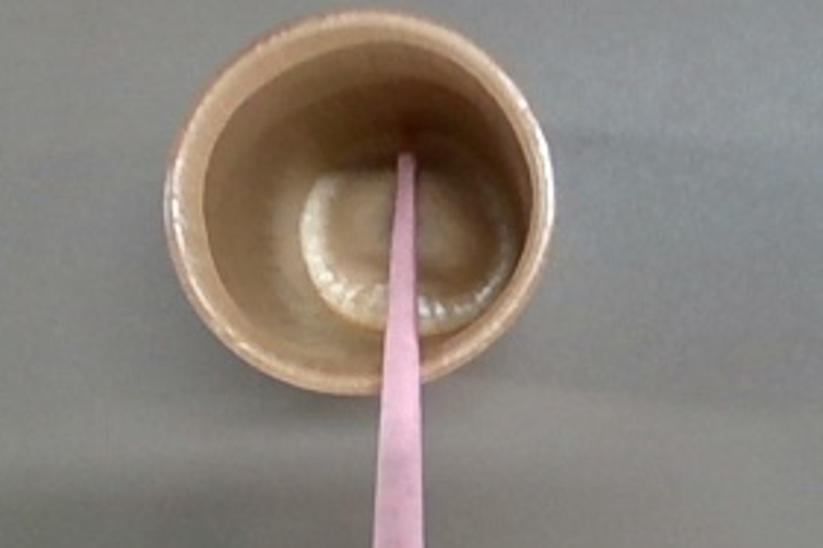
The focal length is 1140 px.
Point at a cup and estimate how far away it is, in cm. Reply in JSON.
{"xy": [314, 259], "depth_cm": 35.8}
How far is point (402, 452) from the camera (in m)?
0.210
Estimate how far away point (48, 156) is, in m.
0.363
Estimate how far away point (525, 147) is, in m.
0.237
